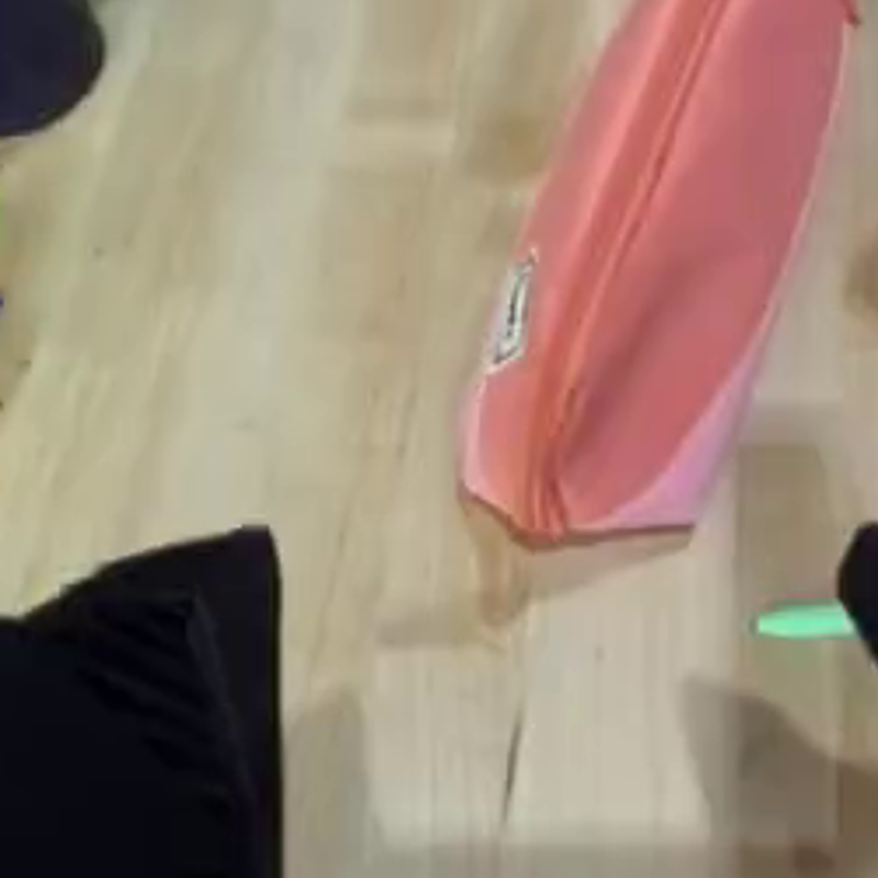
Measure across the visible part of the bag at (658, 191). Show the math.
Actual size ≈ 7.9 cm
Opposite edges: (554, 155), (795, 238)
Size in the image = √((795 - 554)² + (238 - 155)²) = 255 px
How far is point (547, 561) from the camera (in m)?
0.40
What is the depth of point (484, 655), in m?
0.40
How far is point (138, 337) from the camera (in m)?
0.47
